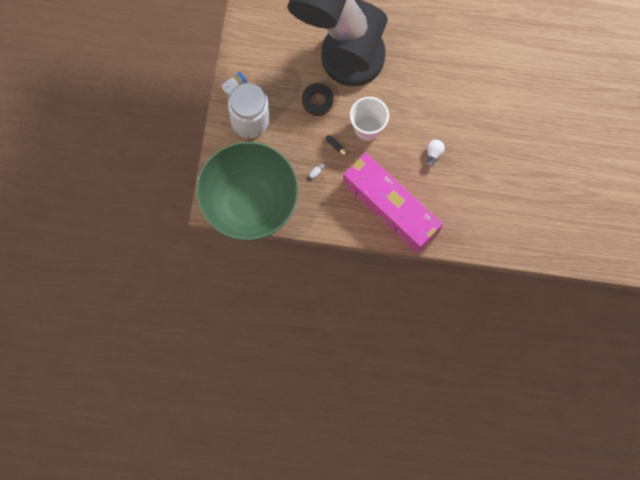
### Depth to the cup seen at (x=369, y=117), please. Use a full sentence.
Seen from the camera, the cup seen at (x=369, y=117) lies at a depth of 9.3 feet.

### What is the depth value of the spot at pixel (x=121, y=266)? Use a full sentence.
The spot at pixel (x=121, y=266) appears at a camera distance of 11.2 feet.

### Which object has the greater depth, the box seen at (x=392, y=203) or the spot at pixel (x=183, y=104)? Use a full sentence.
Between the box seen at (x=392, y=203) and the spot at pixel (x=183, y=104), the greater distance from the camera belongs to the spot at pixel (x=183, y=104).

